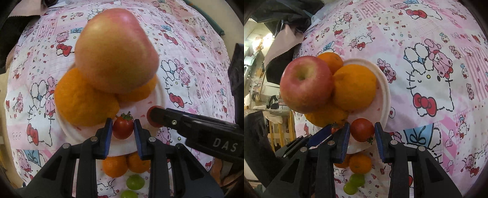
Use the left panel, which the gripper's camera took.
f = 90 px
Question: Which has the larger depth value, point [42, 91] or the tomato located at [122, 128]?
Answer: Point [42, 91], it's more distant.

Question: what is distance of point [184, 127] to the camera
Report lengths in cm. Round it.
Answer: The depth is 6 centimeters.

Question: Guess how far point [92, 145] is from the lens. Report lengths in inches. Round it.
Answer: Around 3 inches.

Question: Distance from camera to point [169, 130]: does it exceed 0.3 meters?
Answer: No

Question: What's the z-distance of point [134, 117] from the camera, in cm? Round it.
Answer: Roughly 17 centimeters from the viewpoint.

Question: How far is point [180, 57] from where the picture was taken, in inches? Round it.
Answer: It's 9 inches away.

